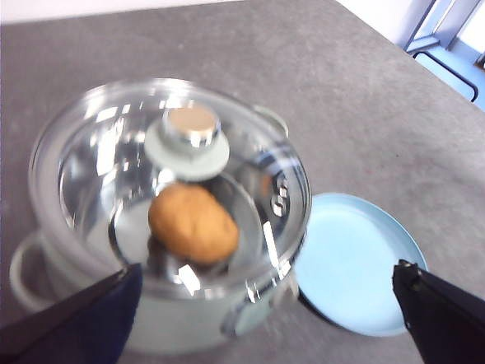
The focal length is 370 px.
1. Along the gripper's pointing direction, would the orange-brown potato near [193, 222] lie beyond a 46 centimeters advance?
no
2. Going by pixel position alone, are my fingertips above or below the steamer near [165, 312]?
above
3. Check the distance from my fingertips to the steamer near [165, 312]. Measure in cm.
3.8 centimeters
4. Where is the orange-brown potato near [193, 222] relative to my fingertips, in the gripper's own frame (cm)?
left by 7.2 centimeters, down by 7.3 centimeters and forward by 20.5 centimeters
